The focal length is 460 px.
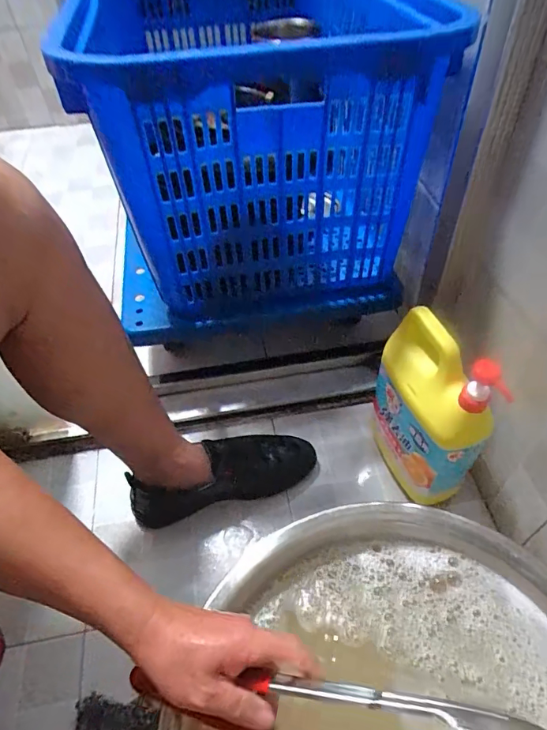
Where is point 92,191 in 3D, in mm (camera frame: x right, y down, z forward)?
(-492, -469, 1323)

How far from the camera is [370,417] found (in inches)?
30.59

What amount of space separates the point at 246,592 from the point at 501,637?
280 mm

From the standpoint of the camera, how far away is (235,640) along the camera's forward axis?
35.7cm

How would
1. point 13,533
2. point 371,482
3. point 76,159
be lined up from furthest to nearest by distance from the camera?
1. point 76,159
2. point 371,482
3. point 13,533

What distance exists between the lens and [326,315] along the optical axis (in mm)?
759

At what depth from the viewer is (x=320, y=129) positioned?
53.2cm

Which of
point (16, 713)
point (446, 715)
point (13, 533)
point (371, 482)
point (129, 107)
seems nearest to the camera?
point (446, 715)

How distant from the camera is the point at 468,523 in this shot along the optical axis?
510mm

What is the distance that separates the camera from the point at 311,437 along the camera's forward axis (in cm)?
76.5

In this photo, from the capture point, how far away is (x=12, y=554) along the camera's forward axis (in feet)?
1.152

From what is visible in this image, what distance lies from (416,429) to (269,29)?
742 mm

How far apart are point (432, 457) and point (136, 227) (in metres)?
0.489

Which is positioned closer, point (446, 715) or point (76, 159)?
point (446, 715)

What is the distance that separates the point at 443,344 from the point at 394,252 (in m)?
0.270

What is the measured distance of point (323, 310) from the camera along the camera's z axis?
74.8 centimetres

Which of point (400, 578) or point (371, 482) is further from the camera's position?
point (371, 482)

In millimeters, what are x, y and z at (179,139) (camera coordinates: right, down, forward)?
(-100, -241, 522)

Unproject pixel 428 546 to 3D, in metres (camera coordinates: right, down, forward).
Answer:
(0.185, 0.217, 0.527)

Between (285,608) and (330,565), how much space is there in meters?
0.072

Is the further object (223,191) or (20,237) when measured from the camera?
(223,191)

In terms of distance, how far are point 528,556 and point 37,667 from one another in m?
0.612

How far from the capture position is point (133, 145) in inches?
20.54
